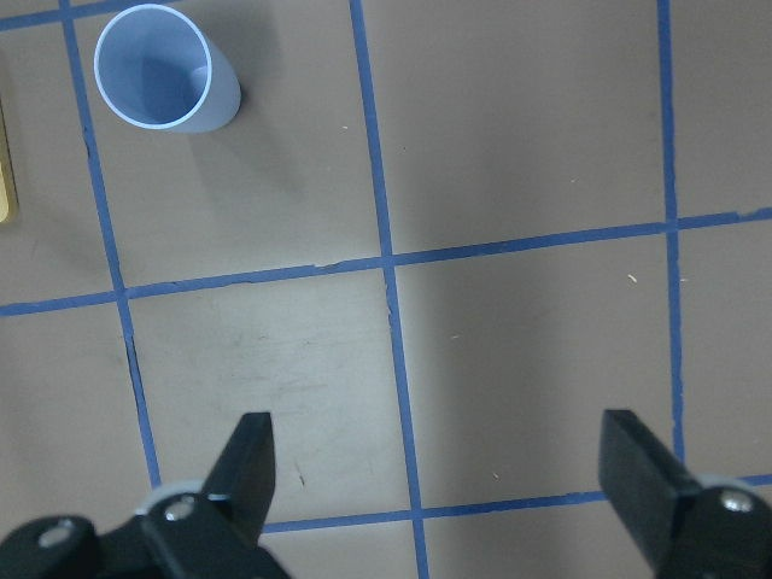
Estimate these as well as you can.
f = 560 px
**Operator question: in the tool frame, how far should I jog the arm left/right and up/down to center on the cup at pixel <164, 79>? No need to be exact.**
left by 20 cm and up by 14 cm

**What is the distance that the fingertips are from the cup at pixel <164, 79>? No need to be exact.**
40 cm

